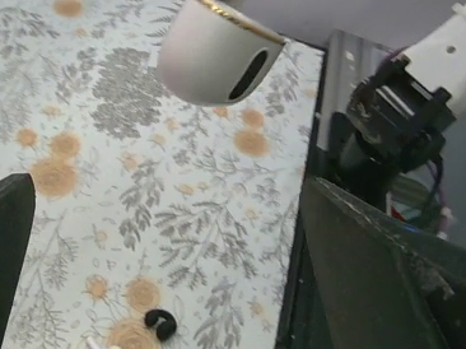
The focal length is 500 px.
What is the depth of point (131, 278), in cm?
41.9
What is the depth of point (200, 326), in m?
0.403
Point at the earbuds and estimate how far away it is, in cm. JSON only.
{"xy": [159, 322], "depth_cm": 39.6}
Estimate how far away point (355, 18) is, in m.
0.731
